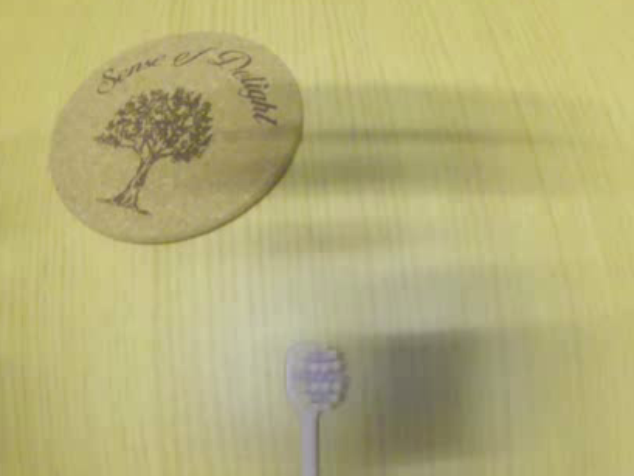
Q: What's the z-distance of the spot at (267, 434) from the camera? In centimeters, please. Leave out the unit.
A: 25.1
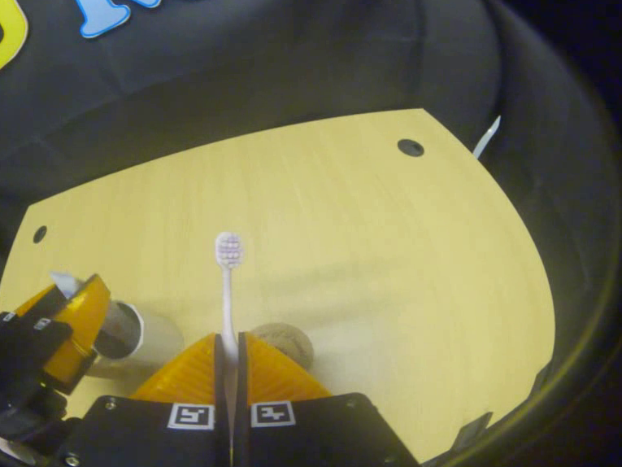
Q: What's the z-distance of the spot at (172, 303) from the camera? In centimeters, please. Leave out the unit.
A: 31.3
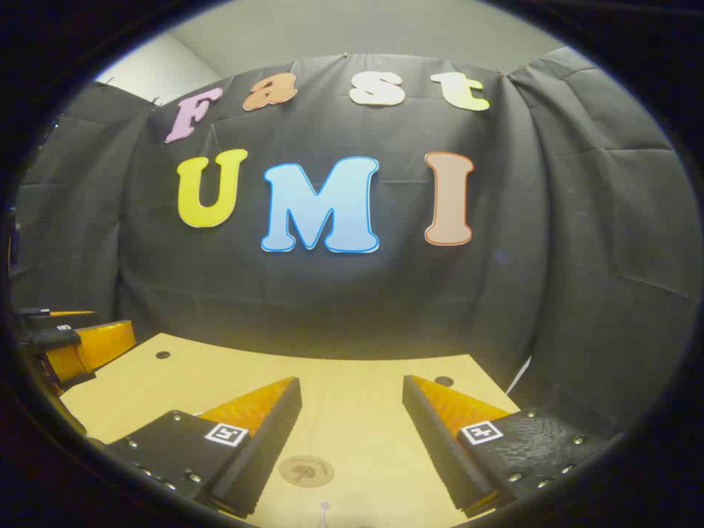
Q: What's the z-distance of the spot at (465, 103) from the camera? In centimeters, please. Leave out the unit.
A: 52.8
